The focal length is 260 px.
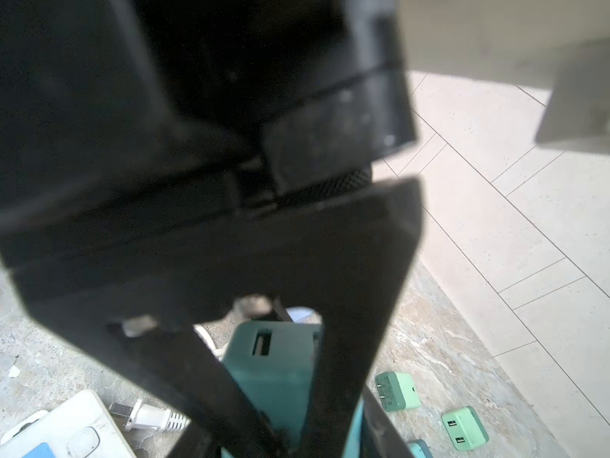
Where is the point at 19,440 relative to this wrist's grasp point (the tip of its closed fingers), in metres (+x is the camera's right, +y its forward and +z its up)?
(-0.172, 0.048, -0.068)

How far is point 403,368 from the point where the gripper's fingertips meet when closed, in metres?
0.37

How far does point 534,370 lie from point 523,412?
0.09 meters

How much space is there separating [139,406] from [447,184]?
0.67 metres

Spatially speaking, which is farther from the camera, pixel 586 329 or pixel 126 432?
pixel 586 329

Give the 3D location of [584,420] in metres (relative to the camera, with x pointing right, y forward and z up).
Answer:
(0.488, 0.476, -0.313)

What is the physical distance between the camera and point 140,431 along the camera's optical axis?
0.19m

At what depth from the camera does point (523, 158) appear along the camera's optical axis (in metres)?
0.53

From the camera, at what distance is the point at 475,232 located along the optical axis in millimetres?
588

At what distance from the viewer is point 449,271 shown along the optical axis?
62.5 cm

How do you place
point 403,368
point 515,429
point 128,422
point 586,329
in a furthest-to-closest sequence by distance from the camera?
1. point 586,329
2. point 515,429
3. point 403,368
4. point 128,422

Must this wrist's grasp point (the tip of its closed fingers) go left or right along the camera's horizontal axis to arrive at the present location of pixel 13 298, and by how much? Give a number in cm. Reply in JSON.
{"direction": "left", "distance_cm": 24.7}

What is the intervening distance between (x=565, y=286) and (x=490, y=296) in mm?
113

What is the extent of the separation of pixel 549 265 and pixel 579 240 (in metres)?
0.06

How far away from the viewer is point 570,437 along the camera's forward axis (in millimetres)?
487

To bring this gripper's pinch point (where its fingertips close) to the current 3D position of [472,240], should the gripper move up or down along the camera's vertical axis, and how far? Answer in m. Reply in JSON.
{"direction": "up", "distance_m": 0.030}

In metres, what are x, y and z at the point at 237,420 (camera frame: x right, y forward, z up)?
(-0.016, 0.056, -0.041)

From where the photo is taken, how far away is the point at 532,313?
52.6 centimetres

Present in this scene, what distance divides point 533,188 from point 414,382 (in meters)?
0.41

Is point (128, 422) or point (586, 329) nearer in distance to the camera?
point (128, 422)

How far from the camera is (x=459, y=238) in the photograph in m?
0.61

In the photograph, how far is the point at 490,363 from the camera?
0.52m

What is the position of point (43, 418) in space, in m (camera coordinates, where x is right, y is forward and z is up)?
(-0.177, 0.150, -0.119)

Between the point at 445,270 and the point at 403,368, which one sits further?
the point at 445,270

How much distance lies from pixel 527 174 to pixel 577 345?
294mm

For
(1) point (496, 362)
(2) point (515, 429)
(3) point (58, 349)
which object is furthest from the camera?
(1) point (496, 362)

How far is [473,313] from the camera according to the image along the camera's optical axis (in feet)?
1.94
